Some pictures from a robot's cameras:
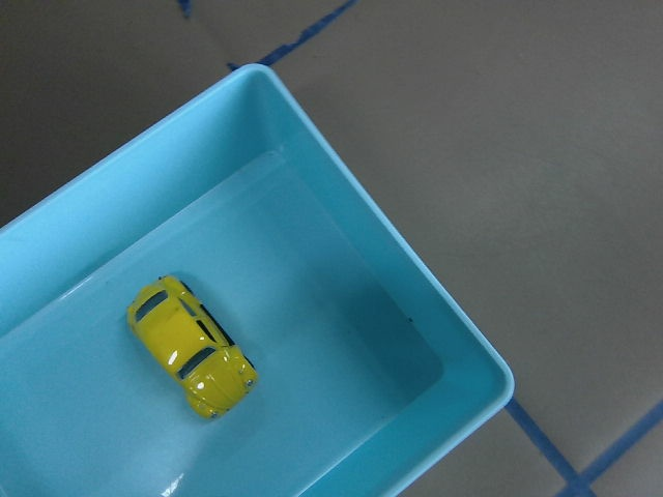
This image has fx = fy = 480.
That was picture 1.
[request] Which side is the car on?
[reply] Left
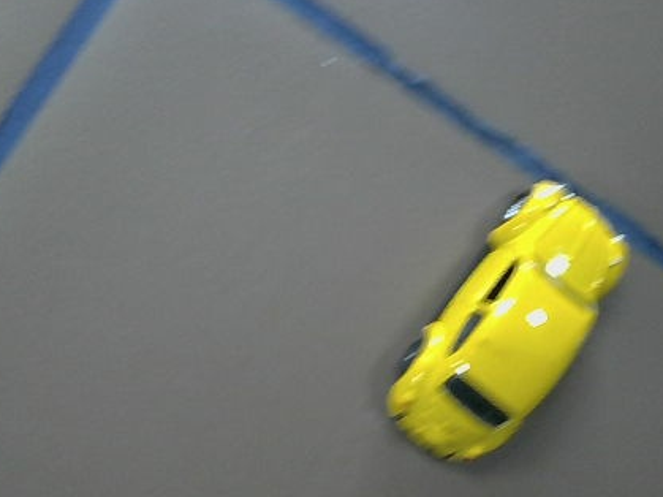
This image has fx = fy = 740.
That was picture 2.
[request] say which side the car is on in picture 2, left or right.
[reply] Right
